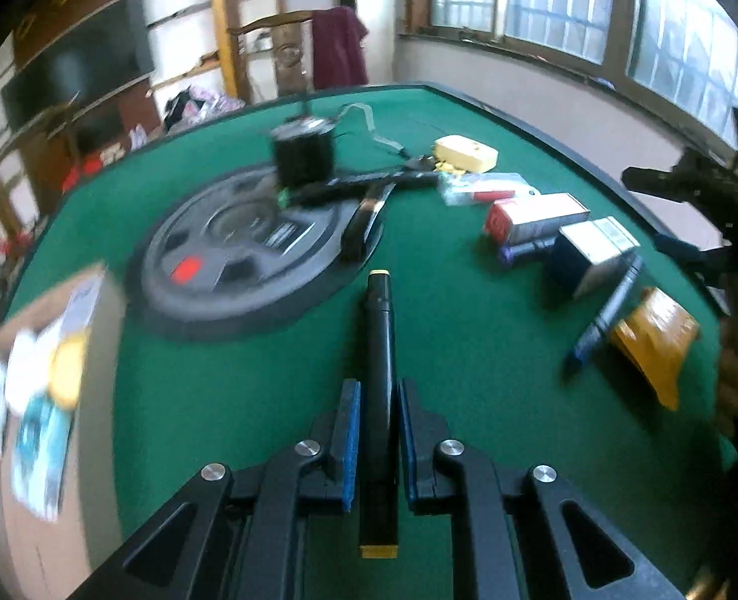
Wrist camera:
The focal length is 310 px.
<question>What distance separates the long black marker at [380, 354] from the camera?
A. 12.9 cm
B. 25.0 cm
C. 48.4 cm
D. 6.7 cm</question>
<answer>A. 12.9 cm</answer>
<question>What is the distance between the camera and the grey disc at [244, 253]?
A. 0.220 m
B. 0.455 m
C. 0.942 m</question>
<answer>A. 0.220 m</answer>
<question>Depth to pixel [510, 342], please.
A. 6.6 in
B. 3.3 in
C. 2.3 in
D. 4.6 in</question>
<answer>A. 6.6 in</answer>
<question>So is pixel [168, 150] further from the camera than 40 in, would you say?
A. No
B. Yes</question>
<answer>A. No</answer>
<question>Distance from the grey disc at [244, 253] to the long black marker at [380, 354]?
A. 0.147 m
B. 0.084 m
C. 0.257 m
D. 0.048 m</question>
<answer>A. 0.147 m</answer>
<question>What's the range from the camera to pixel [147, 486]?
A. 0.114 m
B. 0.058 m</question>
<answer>A. 0.114 m</answer>
